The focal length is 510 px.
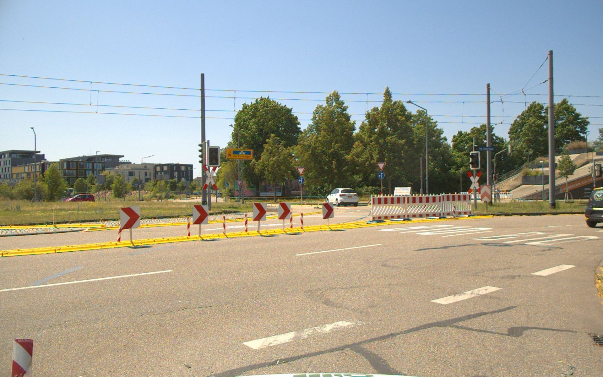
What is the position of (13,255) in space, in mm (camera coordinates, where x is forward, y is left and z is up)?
(10583, 6112, -1387)

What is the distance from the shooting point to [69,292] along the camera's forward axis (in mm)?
7133

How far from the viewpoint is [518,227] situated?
705 inches

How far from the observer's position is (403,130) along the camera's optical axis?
55593mm

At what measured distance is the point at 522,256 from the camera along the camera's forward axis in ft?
35.0

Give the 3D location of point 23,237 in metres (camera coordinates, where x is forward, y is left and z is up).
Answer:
(14.59, 8.13, -1.41)

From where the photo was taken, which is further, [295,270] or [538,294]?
[295,270]

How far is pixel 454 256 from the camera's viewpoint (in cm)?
1058

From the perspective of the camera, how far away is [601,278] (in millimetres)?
8090

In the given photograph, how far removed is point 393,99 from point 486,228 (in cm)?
4289

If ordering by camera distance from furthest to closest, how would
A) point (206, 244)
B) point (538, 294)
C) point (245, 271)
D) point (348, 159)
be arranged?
point (348, 159) > point (206, 244) > point (245, 271) > point (538, 294)

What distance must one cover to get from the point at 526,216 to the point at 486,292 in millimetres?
17636

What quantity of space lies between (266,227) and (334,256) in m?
6.96

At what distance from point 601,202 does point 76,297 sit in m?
17.2

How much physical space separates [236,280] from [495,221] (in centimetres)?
1586

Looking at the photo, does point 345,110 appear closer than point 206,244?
No

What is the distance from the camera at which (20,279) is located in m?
8.08

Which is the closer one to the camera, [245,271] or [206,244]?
[245,271]

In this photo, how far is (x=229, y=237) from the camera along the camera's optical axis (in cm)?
1422

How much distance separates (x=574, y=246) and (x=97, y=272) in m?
10.8

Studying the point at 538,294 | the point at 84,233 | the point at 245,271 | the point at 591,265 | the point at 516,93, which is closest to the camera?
the point at 538,294

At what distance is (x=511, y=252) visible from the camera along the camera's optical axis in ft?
37.1

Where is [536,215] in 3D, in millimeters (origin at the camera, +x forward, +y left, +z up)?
(24115, -10964, -1347)
